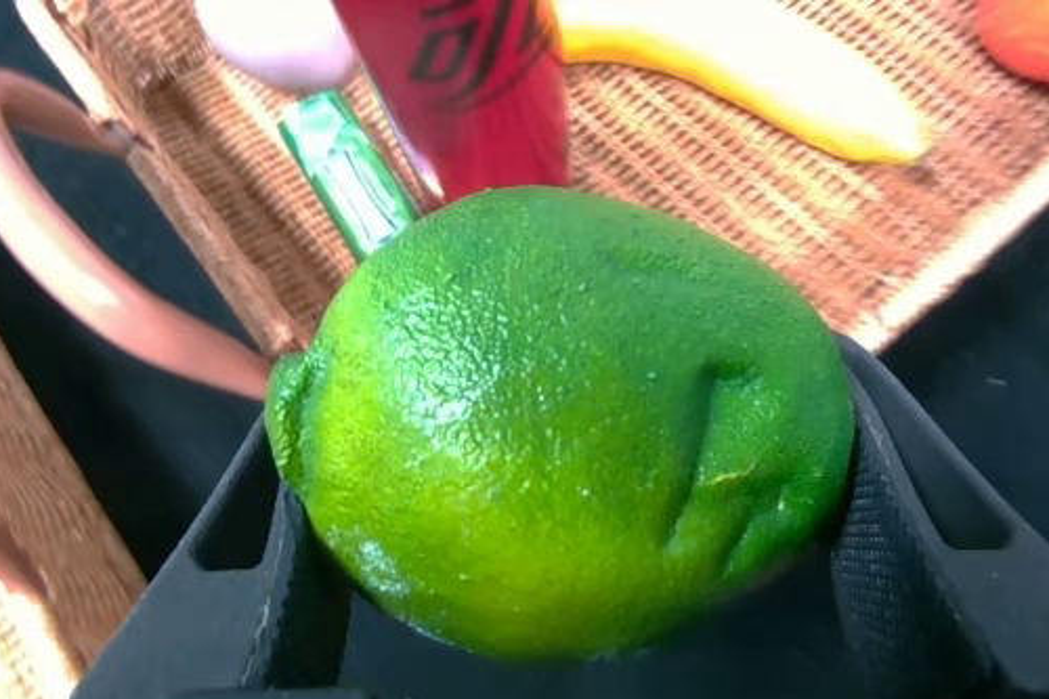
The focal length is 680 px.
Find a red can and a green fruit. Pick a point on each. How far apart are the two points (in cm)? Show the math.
Red can: pixel (460, 55), depth ≈ 15.2 cm
Green fruit: pixel (563, 418), depth ≈ 6.8 cm
Difference in the image plane ≈ 7.8 cm
Depth difference = 15.2 - 6.8 = 8.4 cm
Straight-line distance = √(difference in the image plane² + depth difference²) = √(7.8² + 8.4²) = 11.5 cm
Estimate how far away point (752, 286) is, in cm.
8.1
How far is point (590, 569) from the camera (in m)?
0.067
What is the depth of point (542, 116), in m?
0.182
